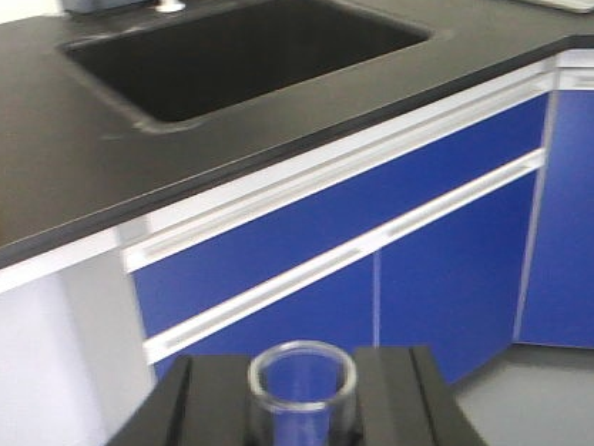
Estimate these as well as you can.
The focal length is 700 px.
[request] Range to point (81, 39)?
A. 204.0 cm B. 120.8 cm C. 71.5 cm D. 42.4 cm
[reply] B
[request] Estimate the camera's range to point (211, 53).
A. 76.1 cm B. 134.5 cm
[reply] B
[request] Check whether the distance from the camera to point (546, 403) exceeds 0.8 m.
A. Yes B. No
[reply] A
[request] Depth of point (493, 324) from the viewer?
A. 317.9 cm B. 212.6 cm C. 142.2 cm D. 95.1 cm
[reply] C
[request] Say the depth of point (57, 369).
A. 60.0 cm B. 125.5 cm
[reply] B
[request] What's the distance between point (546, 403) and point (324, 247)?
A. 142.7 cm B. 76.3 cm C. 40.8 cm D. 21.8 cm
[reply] B
